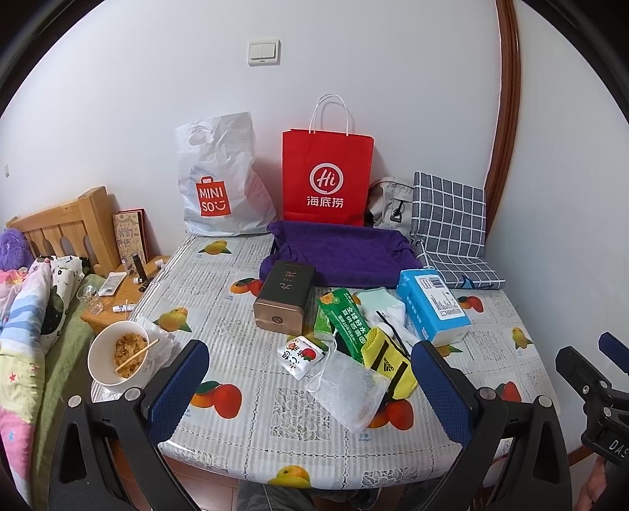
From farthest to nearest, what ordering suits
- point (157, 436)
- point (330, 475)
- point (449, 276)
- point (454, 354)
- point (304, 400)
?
1. point (449, 276)
2. point (454, 354)
3. point (304, 400)
4. point (330, 475)
5. point (157, 436)

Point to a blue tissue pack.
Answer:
[433,307]

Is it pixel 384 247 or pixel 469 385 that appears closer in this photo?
pixel 469 385

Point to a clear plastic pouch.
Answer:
(348,389)

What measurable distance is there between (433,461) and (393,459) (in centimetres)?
6.1

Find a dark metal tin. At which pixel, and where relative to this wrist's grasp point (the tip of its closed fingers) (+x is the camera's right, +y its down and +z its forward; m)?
(284,299), offset (-0.041, 0.006, 0.243)

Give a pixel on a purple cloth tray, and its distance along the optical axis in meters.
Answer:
(346, 256), 0.582 meters

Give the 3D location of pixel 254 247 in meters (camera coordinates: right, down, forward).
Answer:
(-0.142, -0.066, 0.594)

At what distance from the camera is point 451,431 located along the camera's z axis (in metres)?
0.062

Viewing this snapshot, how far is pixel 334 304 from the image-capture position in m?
0.353

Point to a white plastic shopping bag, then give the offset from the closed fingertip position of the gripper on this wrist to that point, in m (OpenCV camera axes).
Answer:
(220,181), offset (-0.205, -0.244, 0.367)

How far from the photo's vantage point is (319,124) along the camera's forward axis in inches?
23.62

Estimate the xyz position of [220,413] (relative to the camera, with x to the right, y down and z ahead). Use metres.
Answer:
(-0.124, 0.192, 0.274)

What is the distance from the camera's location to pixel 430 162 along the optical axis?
0.654 meters

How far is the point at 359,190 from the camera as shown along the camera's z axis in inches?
23.69

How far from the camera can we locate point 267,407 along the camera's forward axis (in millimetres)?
291

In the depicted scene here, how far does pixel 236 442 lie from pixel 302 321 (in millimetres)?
209

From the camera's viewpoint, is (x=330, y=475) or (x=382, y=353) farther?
(x=382, y=353)

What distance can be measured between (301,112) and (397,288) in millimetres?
540

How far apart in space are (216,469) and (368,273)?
1.423 ft

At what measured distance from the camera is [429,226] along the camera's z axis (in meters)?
0.574

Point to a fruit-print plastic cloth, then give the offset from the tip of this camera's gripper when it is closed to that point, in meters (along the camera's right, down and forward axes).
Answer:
[244, 397], offset (-0.093, 0.139, 0.167)

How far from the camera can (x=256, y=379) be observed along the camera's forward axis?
32.4 cm
